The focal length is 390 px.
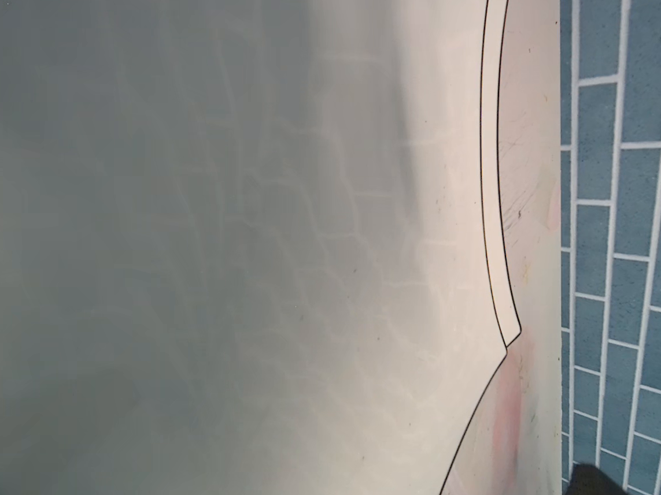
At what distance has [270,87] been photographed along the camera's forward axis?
0.447 feet

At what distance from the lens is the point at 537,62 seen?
31.2 cm

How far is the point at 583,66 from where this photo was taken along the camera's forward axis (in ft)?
1.197

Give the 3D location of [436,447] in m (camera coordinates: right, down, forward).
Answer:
(0.073, 0.128, 0.255)

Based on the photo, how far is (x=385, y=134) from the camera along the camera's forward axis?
0.594 feet

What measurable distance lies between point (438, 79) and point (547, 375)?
1.335ft

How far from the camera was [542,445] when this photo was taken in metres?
0.482

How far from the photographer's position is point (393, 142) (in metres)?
0.186

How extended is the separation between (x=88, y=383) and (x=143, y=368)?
1.3 centimetres

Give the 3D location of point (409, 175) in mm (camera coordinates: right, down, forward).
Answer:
(41, -34, 197)

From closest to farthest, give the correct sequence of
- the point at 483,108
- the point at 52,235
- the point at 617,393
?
the point at 52,235, the point at 483,108, the point at 617,393

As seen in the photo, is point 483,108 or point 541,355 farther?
point 541,355

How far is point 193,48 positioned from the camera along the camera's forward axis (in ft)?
0.386

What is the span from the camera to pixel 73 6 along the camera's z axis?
98 mm

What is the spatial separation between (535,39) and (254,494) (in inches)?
13.79

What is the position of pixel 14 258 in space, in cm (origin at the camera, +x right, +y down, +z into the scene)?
(-6.9, 0.2, 9.5)

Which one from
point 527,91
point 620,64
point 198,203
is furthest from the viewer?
point 620,64

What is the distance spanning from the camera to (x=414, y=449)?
23.3 centimetres

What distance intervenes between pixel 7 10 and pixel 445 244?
0.661 feet

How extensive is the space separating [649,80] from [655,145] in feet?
0.194

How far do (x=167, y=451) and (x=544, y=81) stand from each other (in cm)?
37.0

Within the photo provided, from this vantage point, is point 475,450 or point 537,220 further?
point 537,220

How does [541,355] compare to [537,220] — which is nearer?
[537,220]
